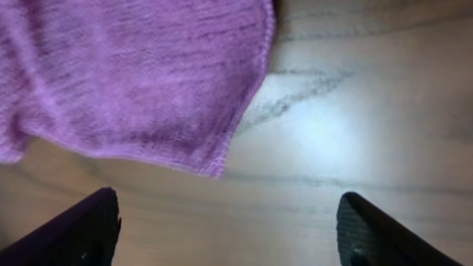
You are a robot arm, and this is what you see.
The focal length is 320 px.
[request] How far from the camera would you say the purple cloth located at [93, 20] is? (in cm) Leave out the unit.
[reply] 16.6
[request] lateral offset of the purple cloth from the gripper fingers? (in cm)
[reply] 6.9 left
